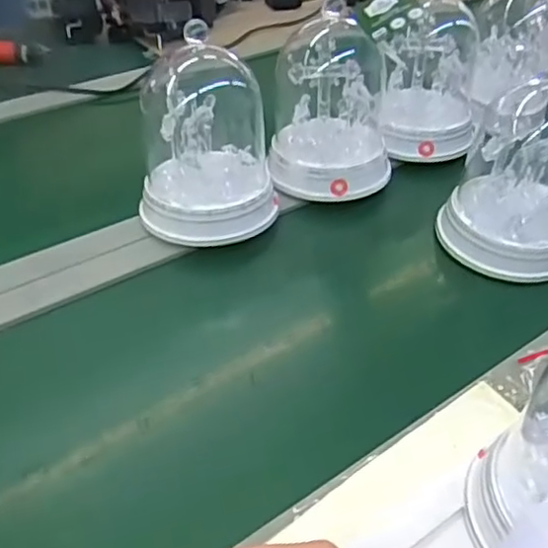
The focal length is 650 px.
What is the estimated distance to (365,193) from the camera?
763 millimetres

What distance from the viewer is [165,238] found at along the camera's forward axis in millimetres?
704

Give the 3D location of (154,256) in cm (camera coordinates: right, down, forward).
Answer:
(-13.0, -1.9, 70.8)

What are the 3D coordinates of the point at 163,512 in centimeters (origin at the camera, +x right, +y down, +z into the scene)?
(-15.9, 34.3, 93.0)

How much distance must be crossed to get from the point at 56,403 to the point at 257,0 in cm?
85.6

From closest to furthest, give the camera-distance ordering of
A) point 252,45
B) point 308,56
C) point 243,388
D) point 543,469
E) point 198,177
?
point 543,469
point 198,177
point 308,56
point 243,388
point 252,45

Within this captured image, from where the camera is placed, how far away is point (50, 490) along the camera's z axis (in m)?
0.85

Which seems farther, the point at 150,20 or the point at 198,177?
the point at 150,20

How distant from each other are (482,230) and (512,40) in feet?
1.06

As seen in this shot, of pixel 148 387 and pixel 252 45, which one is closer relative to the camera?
pixel 148 387

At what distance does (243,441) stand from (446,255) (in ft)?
1.61

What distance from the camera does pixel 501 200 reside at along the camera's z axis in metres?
0.69

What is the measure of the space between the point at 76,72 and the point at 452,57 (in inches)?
23.06

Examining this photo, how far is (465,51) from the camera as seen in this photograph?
0.81 meters

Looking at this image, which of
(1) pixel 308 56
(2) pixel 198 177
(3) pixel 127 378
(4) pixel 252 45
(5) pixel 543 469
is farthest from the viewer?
(4) pixel 252 45

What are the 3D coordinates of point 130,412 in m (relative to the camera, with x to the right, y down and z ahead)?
(-0.197, 0.190, 0.893)

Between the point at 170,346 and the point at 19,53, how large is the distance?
51.3 cm

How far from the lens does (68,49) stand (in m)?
1.04

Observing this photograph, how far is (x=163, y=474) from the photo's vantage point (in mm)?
927

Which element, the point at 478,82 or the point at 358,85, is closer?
the point at 358,85

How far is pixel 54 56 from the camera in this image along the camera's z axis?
1021 mm

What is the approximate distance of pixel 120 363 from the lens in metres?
0.86

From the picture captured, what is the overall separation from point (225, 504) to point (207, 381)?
0.21 metres
